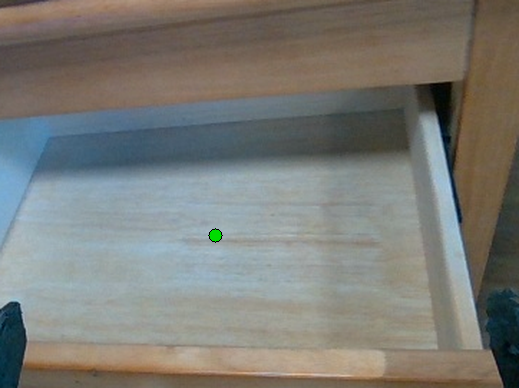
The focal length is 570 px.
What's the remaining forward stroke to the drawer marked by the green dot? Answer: Approx. 27.9 cm
